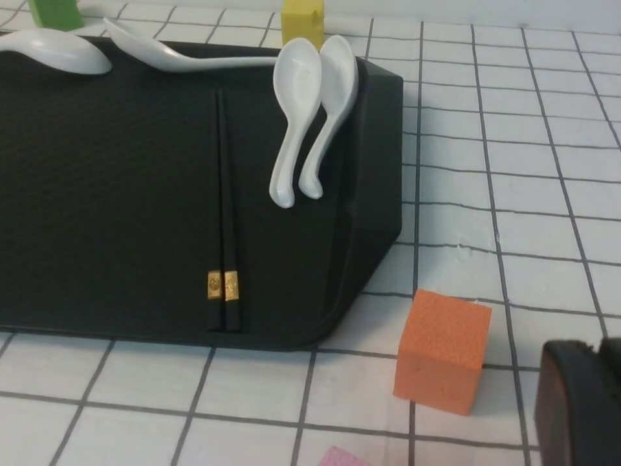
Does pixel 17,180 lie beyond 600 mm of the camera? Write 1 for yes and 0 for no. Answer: 0
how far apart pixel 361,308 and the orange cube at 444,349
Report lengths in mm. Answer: 71 mm.
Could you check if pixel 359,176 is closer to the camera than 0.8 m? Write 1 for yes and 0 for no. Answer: 1
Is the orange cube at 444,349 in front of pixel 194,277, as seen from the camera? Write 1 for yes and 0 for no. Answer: 1
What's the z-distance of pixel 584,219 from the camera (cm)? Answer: 33.8 cm.
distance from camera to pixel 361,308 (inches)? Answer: 11.7 in.
